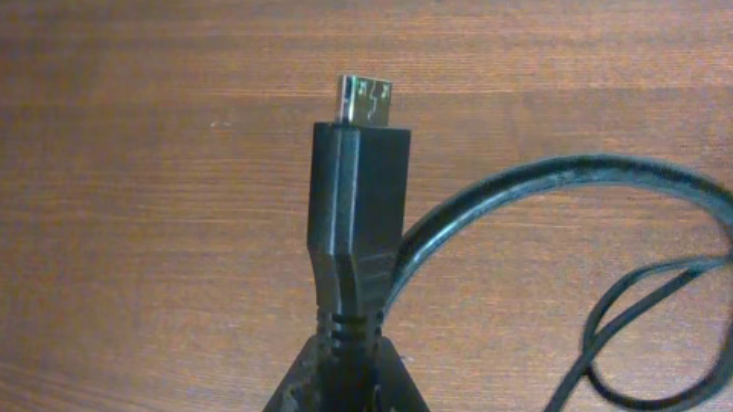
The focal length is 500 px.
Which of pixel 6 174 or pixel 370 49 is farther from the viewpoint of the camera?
pixel 6 174

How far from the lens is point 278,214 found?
39.6 cm

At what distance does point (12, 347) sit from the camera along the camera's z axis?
41.1cm

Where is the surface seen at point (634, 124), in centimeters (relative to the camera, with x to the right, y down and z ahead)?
(19.9, -6.1, 36.8)

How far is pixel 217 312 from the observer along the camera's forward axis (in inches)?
15.36

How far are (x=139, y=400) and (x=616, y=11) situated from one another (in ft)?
1.58

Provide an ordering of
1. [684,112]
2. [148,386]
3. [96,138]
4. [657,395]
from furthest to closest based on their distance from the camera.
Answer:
1. [96,138]
2. [148,386]
3. [684,112]
4. [657,395]

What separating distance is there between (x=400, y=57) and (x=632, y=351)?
27.7 cm

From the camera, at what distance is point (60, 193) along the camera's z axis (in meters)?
0.43

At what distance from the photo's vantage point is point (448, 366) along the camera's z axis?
35.9cm

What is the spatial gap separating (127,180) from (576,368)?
0.38m

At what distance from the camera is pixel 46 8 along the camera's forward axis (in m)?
0.47

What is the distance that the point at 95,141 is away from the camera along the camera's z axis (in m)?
0.43

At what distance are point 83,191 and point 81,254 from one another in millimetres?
55

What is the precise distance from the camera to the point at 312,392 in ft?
0.23

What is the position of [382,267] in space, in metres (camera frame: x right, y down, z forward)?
(0.003, 0.010, 0.082)

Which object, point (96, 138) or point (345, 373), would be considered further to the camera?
point (96, 138)

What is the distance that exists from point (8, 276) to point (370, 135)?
0.47 meters

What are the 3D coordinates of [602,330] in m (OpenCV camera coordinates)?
(0.163, 0.086, 0.347)

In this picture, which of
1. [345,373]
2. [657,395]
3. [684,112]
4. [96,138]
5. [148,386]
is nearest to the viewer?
[345,373]

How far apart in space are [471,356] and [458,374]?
0.02 meters

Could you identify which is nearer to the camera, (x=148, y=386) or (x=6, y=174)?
(x=148, y=386)

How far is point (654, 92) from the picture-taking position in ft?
1.21
